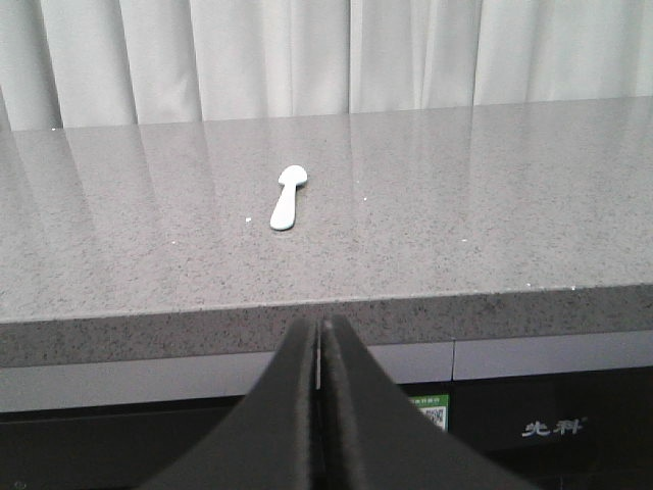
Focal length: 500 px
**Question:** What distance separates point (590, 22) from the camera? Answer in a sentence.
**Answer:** The estimated depth of point (590, 22) from the camera is 89.8 cm.

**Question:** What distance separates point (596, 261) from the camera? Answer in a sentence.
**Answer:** The estimated depth of point (596, 261) from the camera is 38.0 cm.

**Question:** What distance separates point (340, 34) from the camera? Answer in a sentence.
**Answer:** The estimated depth of point (340, 34) from the camera is 88.8 cm.

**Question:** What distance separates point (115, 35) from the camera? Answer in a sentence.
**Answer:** The estimated depth of point (115, 35) from the camera is 87.8 cm.

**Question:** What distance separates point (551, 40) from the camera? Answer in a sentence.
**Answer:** The estimated depth of point (551, 40) from the camera is 91.1 cm.

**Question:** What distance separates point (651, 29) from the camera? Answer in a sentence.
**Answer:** The estimated depth of point (651, 29) from the camera is 90.6 cm.

